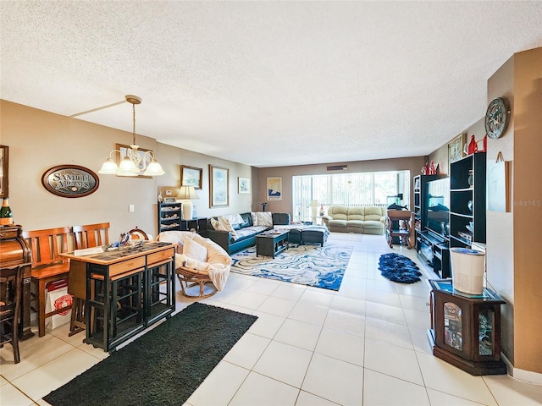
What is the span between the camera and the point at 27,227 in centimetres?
259

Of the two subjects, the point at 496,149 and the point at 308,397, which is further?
the point at 496,149

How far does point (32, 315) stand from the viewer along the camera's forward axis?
98.8 inches

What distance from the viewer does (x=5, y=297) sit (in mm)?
2027

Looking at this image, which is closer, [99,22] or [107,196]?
[99,22]

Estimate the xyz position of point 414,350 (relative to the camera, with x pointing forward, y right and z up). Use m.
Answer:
(1.93, 1.29, -1.33)

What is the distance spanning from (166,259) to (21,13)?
87.6 inches

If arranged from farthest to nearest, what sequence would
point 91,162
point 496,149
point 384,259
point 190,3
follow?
point 384,259 > point 91,162 > point 496,149 > point 190,3

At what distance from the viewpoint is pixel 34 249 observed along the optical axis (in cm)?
254

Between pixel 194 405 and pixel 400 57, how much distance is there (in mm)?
3032

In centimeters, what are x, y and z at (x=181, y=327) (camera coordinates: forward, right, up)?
(230, -96, -134)

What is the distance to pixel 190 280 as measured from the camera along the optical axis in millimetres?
2998

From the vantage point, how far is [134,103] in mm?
2516

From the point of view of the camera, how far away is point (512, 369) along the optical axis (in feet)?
5.42

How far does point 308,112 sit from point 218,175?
13.0 feet

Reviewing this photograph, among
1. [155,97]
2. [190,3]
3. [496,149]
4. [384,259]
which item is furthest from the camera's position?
[384,259]

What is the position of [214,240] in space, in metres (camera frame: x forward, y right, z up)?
(5.00, -1.31, -0.88)

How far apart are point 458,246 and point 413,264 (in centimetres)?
130

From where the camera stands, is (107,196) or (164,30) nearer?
(164,30)

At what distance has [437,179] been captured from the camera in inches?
173

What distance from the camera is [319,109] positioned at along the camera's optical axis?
2.86 meters

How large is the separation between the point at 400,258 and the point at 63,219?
5.85 m

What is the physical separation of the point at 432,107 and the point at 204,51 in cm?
289
